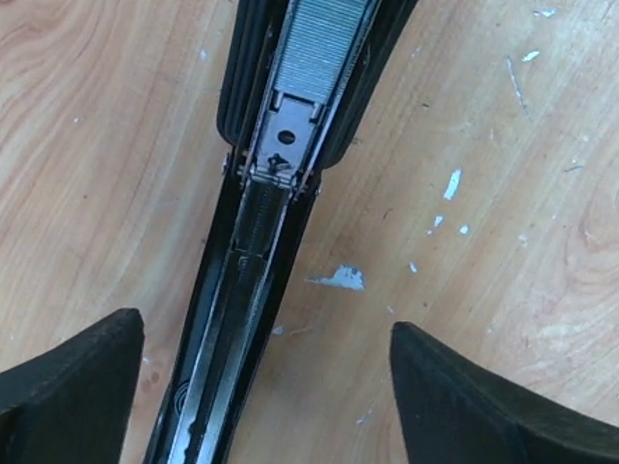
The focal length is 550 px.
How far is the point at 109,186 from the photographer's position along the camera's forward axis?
17.9 centimetres

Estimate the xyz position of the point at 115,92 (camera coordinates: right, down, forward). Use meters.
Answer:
(-0.063, -0.045, 0.173)

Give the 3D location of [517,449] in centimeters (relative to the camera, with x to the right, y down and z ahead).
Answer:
(2.8, 2.9, 7.4)

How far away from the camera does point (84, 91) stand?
0.574 feet

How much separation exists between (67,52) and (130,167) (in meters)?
0.042

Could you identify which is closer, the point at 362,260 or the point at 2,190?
the point at 362,260

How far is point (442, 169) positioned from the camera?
159 millimetres

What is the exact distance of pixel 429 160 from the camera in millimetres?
159

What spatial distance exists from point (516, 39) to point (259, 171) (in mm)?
78

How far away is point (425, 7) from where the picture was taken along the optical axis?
0.498 feet

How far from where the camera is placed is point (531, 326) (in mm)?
162

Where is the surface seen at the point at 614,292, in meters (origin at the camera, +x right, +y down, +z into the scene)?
(0.084, 0.017, 0.156)

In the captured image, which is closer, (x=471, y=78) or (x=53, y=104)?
(x=471, y=78)

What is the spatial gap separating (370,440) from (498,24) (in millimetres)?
129

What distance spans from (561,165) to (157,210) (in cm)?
12.1

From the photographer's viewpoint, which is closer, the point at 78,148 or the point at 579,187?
the point at 579,187

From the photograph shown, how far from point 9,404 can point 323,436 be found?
0.400 ft

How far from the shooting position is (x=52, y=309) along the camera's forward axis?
193 millimetres

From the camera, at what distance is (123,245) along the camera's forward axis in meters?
0.182

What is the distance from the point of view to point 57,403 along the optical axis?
90mm

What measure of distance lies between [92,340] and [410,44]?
0.113 m
